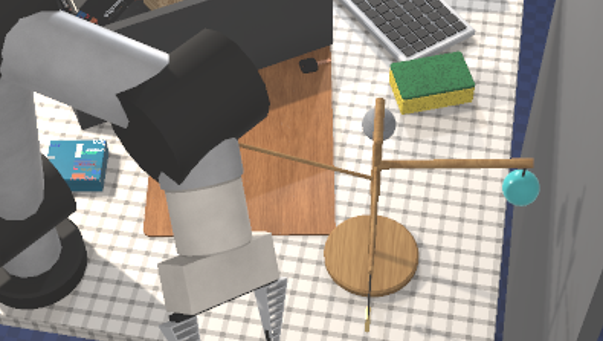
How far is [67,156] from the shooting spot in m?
1.51

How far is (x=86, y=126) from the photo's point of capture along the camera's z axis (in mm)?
1573

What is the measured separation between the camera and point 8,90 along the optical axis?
3.434 ft

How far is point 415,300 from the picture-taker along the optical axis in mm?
1398

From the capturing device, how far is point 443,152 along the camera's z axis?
1.54m

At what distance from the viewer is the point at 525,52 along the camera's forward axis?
263.5cm

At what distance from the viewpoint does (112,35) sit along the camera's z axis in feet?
3.28

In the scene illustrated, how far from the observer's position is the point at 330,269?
4.635 feet

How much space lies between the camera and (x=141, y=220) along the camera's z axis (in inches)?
58.27
